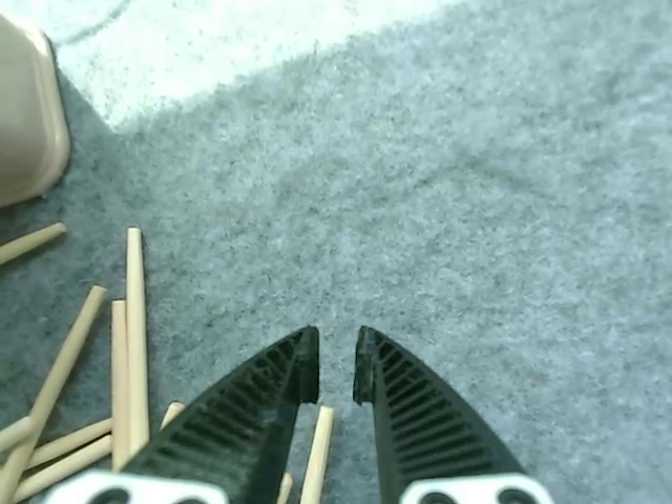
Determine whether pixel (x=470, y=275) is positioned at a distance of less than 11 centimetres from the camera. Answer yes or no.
No
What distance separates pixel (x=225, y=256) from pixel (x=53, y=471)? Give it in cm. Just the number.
9.1
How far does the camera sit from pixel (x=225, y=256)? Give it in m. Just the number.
0.162
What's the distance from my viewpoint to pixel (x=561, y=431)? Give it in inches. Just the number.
5.6
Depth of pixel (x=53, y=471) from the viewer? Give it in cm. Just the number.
15.6
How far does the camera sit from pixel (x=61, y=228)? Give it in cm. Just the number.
16.8
